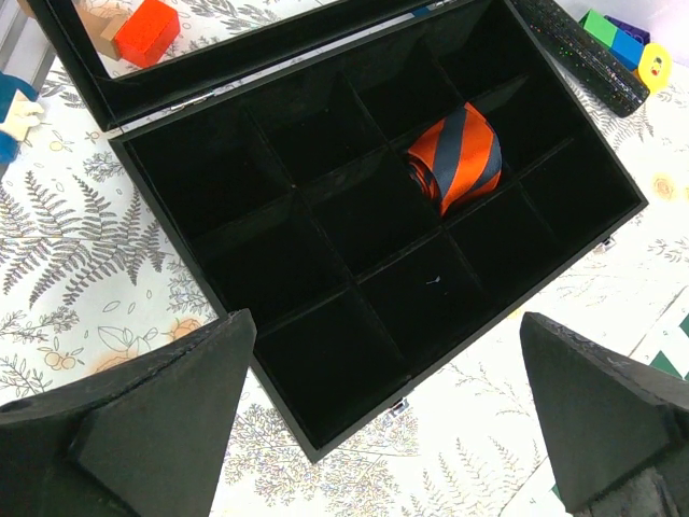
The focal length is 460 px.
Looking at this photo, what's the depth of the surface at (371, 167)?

0.387 meters

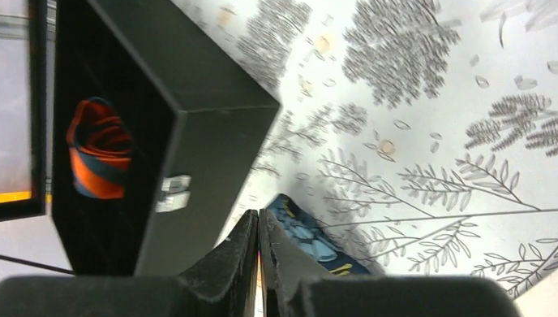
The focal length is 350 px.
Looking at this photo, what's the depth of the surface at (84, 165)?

0.297 meters

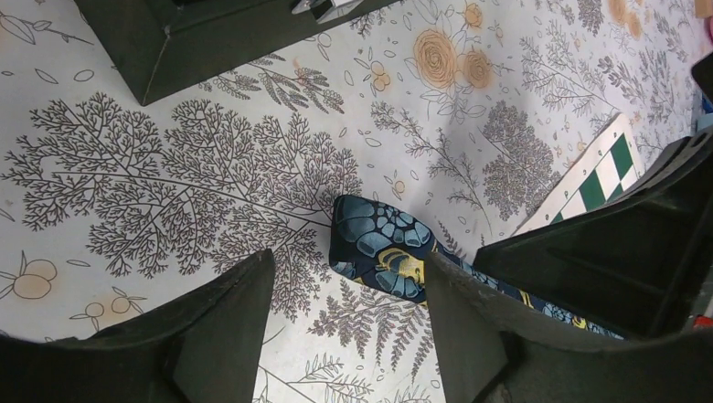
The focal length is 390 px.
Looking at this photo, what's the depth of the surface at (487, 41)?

0.295 meters

